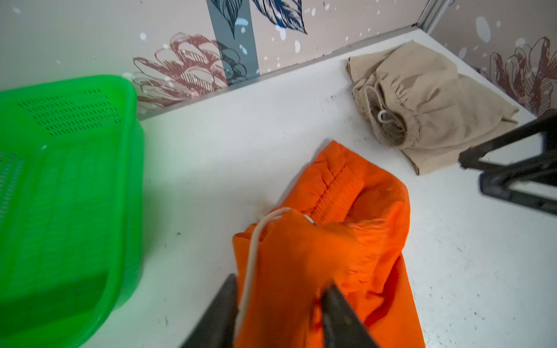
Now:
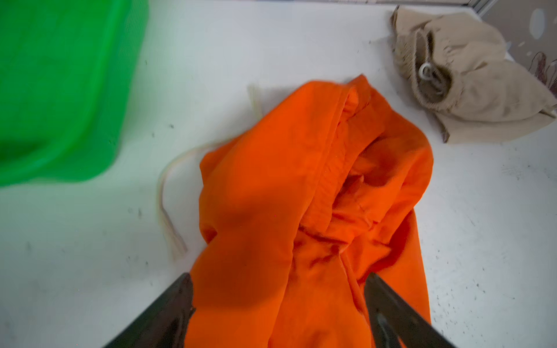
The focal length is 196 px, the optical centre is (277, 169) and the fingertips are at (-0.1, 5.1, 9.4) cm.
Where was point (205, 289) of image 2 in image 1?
out of view
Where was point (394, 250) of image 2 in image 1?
[386, 299]
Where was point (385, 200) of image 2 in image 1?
[372, 257]
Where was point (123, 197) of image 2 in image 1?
[151, 311]
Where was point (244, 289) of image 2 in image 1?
out of view
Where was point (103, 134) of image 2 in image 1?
[129, 271]
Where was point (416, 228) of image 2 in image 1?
[405, 271]
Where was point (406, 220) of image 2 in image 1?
[395, 267]
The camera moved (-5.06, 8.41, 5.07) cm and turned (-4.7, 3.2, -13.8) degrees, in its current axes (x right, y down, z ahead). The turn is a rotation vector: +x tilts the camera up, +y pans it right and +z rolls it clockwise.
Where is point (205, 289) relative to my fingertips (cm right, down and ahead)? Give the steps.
Match in image 1: out of view, so can't triangulate
Depth by eye ≈ 15.6 cm
Right of the camera ≈ -5.7 cm
Down from the camera ≈ 8.9 cm
Offset = (right, down, depth) − fingertips = (-5.7, 8.9, 15.6) − (-0.1, 5.1, 9.4) = (-5.6, 3.8, 6.2) cm
Between the fingers? no
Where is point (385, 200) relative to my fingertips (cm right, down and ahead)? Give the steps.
Match in image 1: (372, 257)
Lens distortion: small
With the camera's turn undone = (372, 257) rotated by (4.7, -3.2, 13.8) degrees = (336, 254)
Disparity in y = 254 − 200 = 54 px
Pixels from centre = 254 − 169 = 85 px
Depth = (focal length × move down − pixels from centre × move ahead) ÷ disparity = (196 × 8.41 − 85 × 5.07) ÷ 54 = (1648.36 − 430.95) ÷ 54 = 1217.41 ÷ 54 = 22.5 cm
Right of the camera ≈ 12.4 cm
Down from the camera ≈ 3.3 cm
Offset = (right, down, depth) − fingertips = (12.4, 3.3, 22.5) − (-0.1, 5.1, 9.4) = (12.5, -1.8, 13.1) cm
Between the fingers? no
